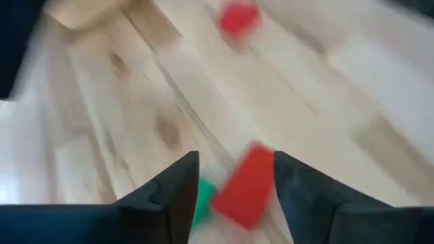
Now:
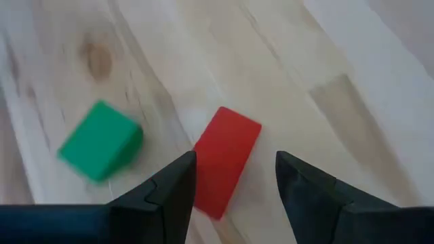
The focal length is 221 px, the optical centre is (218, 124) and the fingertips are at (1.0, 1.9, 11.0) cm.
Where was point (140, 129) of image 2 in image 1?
[214, 189]
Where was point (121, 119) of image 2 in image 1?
[199, 182]
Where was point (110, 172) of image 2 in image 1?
[195, 226]
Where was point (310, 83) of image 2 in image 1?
[349, 125]
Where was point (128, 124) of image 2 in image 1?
[207, 187]
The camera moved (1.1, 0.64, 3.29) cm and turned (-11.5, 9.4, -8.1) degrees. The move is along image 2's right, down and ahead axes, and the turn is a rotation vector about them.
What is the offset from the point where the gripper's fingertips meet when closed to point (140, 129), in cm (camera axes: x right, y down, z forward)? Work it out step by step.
Same point in image 1: (214, 189)
Lens distortion: small
With the camera's turn undone = (214, 189) rotated by (11.5, -9.4, 8.1) degrees = (172, 140)
Disparity in x = 172 − 140 = 32 px
Pixels from centre = 172 − 218 = -46 px
Depth = (focal length × move right − pixels from centre × move ahead) ÷ disparity = (221 × 1.1 − (-46) × 3.29) ÷ 32 = (243.1 − (-151.34)) ÷ 32 = 394.44 ÷ 32 = 12.3 cm
Right of the camera = (x − centre x) × depth ÷ focal length = (140 − 218) × 12.3 ÷ 221 = -4.3 cm
Down from the camera = (y − centre y) × depth ÷ focal length = (129 − 124) × 12.3 ÷ 221 = 0.3 cm
From the fingertips = (right, down, depth) − fingertips = (-4.3, 0.3, 12.3) − (1.0, 1.9, 11.0) = (-5.3, -1.6, 1.3) cm
Would closing now pinch that exact spot? no
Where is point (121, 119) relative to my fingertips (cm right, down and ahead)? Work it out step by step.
Same point in image 1: (199, 182)
Lens distortion: small
With the camera's turn undone = (199, 182) rotated by (11.5, -9.4, 8.1) degrees = (158, 132)
Disparity in x = 158 − 121 = 37 px
Pixels from centre = 158 − 218 = -60 px
Depth = (focal length × move right − pixels from centre × move ahead) ÷ disparity = (221 × 1.1 − (-60) × 3.29) ÷ 37 = (243.1 − (-197.4)) ÷ 37 = 440.5 ÷ 37 = 11.9 cm
Right of the camera = (x − centre x) × depth ÷ focal length = (121 − 218) × 11.9 ÷ 221 = -5.2 cm
Down from the camera = (y − centre y) × depth ÷ focal length = (119 − 124) × 11.9 ÷ 221 = -0.3 cm
From the fingertips = (right, down, depth) − fingertips = (-5.2, -0.3, 11.9) − (1.0, 1.9, 11.0) = (-6.2, -2.2, 0.9) cm
Would closing now pinch that exact spot? no
